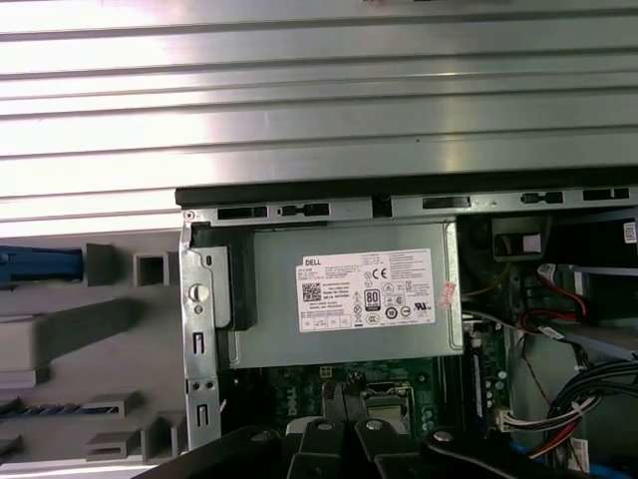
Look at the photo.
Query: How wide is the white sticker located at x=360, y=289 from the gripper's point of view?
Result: Approximately 4.2 centimeters
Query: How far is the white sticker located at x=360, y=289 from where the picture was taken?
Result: Approximately 22.4 centimeters
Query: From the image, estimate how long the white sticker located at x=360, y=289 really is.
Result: Approximately 7.7 centimeters
